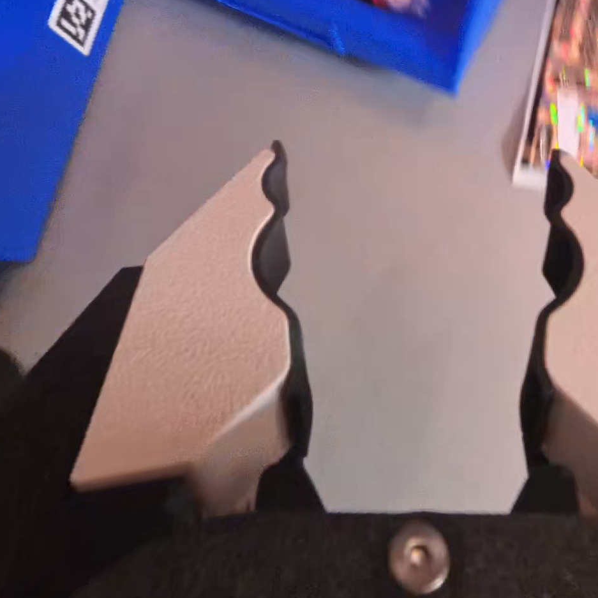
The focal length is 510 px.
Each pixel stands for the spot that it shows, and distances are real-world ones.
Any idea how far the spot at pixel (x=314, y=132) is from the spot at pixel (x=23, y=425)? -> About 22.1 centimeters
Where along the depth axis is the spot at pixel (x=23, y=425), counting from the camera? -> About 8.0 centimeters
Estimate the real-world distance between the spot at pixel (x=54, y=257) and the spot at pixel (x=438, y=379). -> About 20.9 centimeters
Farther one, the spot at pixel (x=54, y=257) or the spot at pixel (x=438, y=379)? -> The spot at pixel (x=54, y=257)
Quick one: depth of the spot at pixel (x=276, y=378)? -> About 7.7 centimeters
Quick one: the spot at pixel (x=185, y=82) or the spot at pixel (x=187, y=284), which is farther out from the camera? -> The spot at pixel (x=185, y=82)
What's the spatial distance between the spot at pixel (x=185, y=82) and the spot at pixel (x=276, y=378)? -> About 26.3 centimeters
